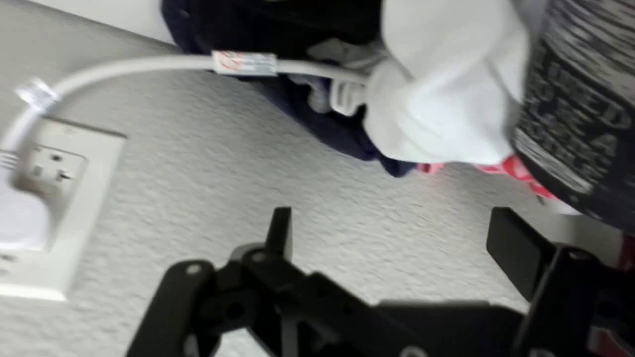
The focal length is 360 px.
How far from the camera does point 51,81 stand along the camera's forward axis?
0.267 meters

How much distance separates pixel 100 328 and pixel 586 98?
0.278m

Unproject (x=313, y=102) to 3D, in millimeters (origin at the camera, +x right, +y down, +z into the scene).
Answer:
(-5, -61, 286)

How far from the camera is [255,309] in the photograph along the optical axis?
0.117m

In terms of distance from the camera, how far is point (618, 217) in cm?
18.7

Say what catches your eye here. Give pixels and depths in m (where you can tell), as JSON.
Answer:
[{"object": "white cord", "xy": [139, 65]}, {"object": "wall outlet", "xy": [65, 169], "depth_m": 0.237}]

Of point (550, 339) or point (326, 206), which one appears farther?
point (326, 206)

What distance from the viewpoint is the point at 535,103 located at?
18.8cm

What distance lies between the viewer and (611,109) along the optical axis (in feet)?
0.516

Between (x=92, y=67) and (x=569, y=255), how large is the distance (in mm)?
315

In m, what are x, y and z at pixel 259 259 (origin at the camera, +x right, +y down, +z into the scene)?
(-0.019, 0.025, 0.113)

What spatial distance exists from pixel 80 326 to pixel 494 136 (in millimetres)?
265

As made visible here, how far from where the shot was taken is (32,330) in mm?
198

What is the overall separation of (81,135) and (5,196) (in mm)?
63

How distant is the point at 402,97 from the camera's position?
19.7 cm

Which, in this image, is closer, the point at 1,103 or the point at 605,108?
the point at 605,108

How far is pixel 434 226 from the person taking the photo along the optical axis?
0.334 meters

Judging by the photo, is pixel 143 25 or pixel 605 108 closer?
pixel 605 108
